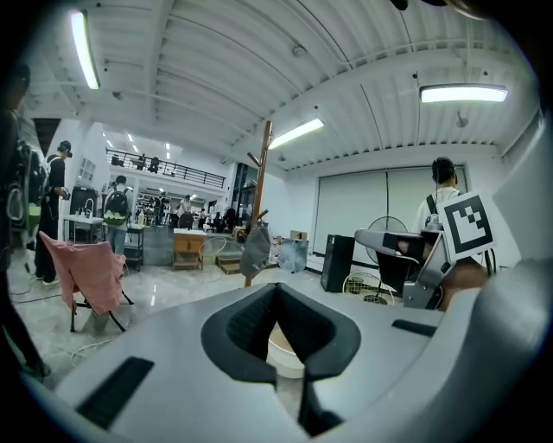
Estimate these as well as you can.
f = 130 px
Query: I want to know how far the spot at pixel x=257, y=110 is from the camera.
A) 0.24 metres
B) 0.49 metres
C) 2.08 metres
D) 1.01 metres
Result: C) 2.08 metres
Query: Give the depth of the spot at pixel x=308, y=240 relative to the camera.
A) 14.94 metres
B) 3.88 metres
C) 7.61 metres
Result: B) 3.88 metres
Query: Does the spot at pixel x=334, y=262 appear closer to the camera than the spot at pixel x=270, y=273 in this picture?
A) No
B) Yes
Result: B) Yes
Query: At what distance from the camera does the spot at pixel x=221, y=153 appear?
A) 3.40 metres
B) 6.26 metres
C) 11.53 metres
Result: A) 3.40 metres
Query: Could you tell me how far apart the spot at pixel x=221, y=153 and the spot at pixel x=198, y=251 really are?
A) 5.32 metres
B) 19.31 metres
C) 10.14 metres
D) 2.79 metres
Result: D) 2.79 metres
Query: distance camera the spot at pixel x=277, y=168
A) 10.71 metres
B) 4.77 metres
C) 16.05 metres
D) 7.15 metres
Result: B) 4.77 metres
